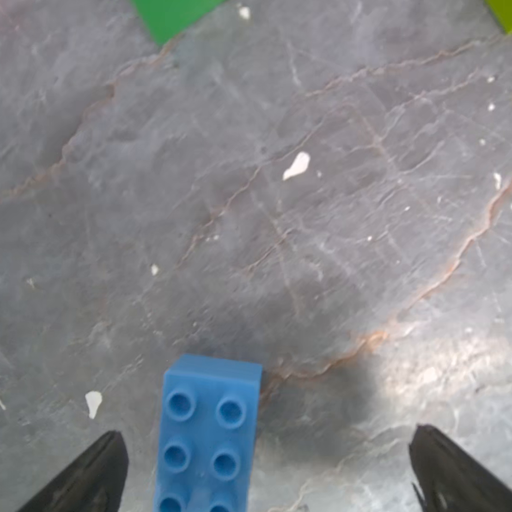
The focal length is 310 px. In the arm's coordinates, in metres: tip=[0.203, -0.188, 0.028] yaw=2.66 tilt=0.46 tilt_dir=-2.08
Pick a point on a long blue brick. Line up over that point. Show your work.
Long blue brick: pixel (204, 454)
Spot straight below the gripper: (265, 415)
Offset right in the image ≈ -0.020 m
Offset up in the image ≈ -0.003 m
Image right, in the arm's axes = (cos(yaw), sin(yaw)) = (cos(2.66), sin(2.66)) = (-0.886, 0.463)
Image up, in the arm's axes = (-sin(yaw), cos(yaw)) = (-0.463, -0.886)
Move = offset right × image right + offset up × image up = -0.020 × (-0.886, 0.463) + (-0.003) × (-0.463, -0.886) = (0.019, -0.007) m
Target = tip + move = (0.203, -0.188) + (0.019, -0.007) = (0.222, -0.195) m
Distance to move = √(0.019² + (-0.007)²) = 0.02025 m
Already lined up (within 0.02 m)? 0.02025 ≥ 0.02, so no
